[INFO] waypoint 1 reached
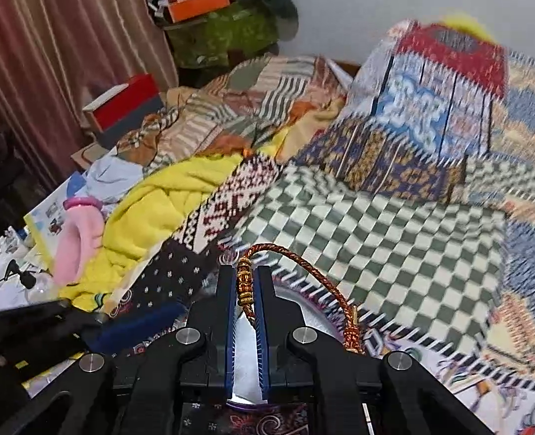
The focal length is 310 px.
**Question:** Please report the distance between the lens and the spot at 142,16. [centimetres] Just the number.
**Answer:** 131.5

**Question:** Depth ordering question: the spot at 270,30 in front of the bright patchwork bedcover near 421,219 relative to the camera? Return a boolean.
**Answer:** false

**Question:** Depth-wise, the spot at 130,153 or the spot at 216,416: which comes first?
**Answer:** spot at 216,416

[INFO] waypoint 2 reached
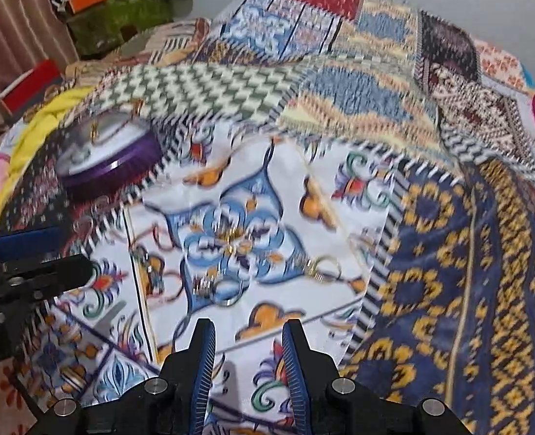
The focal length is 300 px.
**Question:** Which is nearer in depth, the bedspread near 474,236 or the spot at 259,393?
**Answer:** spot at 259,393

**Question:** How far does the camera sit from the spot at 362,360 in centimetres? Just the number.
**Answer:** 13.2

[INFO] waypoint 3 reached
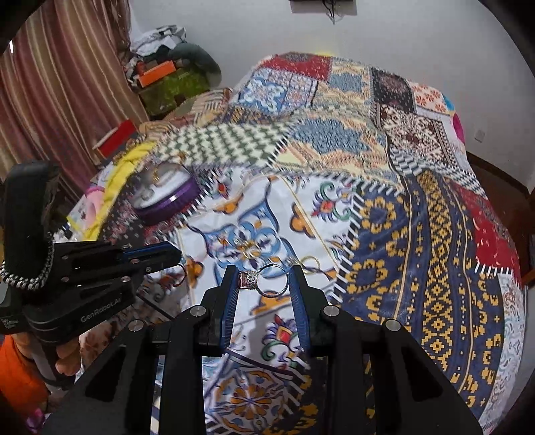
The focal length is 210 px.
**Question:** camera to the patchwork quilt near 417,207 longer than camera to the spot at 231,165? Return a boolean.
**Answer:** false

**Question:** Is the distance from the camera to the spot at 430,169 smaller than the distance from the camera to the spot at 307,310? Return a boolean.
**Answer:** false

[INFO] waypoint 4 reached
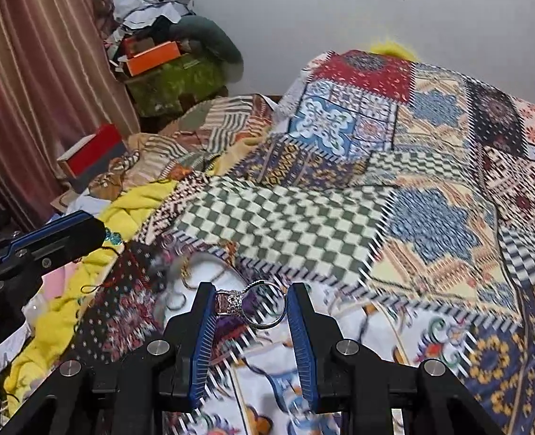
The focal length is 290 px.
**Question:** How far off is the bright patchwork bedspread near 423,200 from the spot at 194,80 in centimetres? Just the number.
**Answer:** 149.5

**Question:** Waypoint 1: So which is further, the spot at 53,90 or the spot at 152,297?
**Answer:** spot at 53,90

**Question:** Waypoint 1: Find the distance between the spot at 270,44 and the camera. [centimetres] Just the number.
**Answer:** 156.2

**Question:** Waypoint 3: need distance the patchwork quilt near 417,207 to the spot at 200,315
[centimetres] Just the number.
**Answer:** 21.9

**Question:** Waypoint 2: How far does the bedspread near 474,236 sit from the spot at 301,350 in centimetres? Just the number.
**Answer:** 16.1

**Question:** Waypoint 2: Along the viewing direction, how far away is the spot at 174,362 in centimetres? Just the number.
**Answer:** 8.5

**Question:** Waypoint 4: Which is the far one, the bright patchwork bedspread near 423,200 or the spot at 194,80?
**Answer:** spot at 194,80

